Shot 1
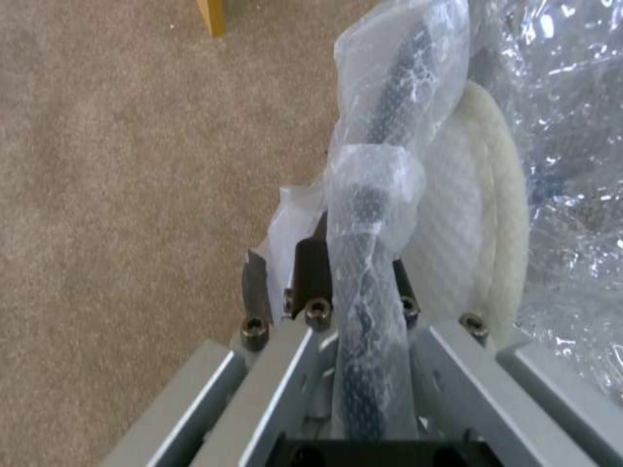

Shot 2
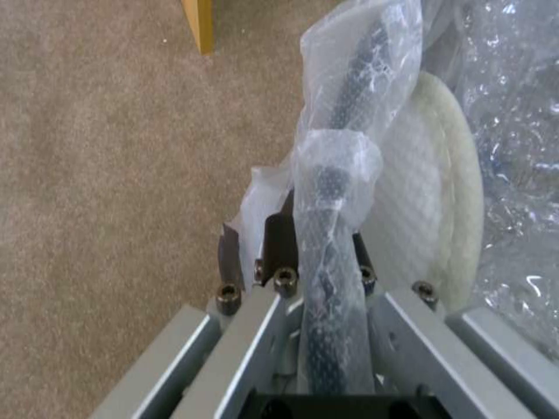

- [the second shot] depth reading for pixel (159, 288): 373 mm
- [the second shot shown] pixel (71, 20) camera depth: 510 mm
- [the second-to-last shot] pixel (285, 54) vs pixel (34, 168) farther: Pixel (285, 54)
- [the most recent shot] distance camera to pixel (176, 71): 504 mm
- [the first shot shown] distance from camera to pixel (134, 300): 377 mm
